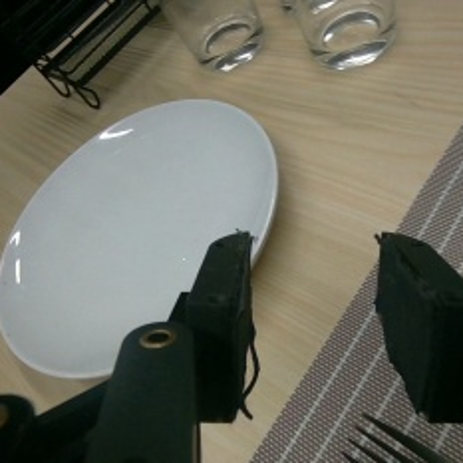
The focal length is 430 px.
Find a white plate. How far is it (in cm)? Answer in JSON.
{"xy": [165, 183], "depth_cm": 30.3}
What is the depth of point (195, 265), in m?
0.255
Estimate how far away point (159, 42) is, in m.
0.428
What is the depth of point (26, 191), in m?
0.372
